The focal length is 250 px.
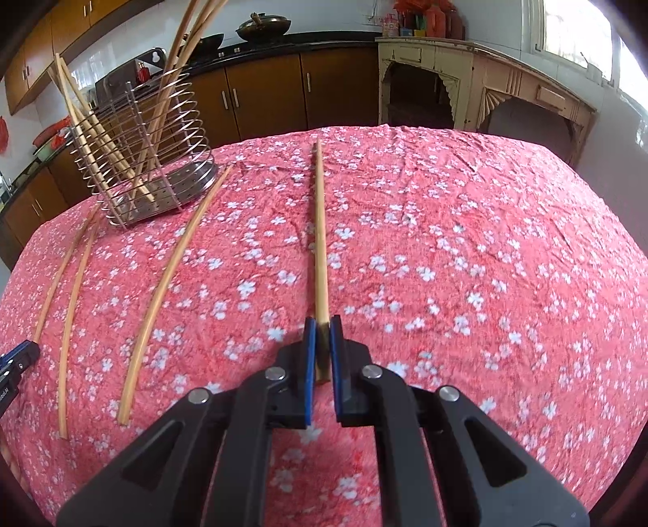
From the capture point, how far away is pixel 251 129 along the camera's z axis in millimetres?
1133

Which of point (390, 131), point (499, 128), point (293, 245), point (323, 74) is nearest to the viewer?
point (293, 245)

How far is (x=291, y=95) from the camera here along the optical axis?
1031mm

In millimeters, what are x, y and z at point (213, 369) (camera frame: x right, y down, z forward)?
(-57, 55, 113)

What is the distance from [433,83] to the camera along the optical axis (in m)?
1.013

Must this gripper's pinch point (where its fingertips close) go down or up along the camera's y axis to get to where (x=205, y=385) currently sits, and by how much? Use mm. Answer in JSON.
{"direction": "down", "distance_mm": 26}

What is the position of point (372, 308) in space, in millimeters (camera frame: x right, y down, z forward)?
(27, 24, 133)

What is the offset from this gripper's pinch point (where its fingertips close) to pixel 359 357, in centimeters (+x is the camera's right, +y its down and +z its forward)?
(1.2, -0.3, -4.3)

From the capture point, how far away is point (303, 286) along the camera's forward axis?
5.70 inches

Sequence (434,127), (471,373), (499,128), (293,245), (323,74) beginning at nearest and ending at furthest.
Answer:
(471,373) < (293,245) < (434,127) < (323,74) < (499,128)

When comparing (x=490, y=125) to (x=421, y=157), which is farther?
(x=490, y=125)

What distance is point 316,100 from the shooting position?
107.5 cm

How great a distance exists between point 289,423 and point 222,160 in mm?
287

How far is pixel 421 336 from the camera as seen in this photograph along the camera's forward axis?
12.0 cm

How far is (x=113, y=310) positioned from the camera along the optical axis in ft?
0.450

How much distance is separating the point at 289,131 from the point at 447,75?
0.900 metres

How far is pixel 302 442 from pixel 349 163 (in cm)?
23.6

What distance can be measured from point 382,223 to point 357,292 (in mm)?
62

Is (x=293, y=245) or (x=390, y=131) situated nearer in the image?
(x=293, y=245)

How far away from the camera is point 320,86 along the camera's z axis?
3.324 feet

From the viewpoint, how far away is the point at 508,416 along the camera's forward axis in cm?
8.3

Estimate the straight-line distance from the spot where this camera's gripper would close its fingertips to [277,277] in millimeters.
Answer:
46

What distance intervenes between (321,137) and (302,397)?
0.962 ft

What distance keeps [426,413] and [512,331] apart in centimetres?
9.7

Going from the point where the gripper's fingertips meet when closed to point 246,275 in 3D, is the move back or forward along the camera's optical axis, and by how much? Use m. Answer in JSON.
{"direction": "forward", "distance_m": 0.023}

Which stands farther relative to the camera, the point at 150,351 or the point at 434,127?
the point at 434,127

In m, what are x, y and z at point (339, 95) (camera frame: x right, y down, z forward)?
(0.085, -0.868, 1.066)
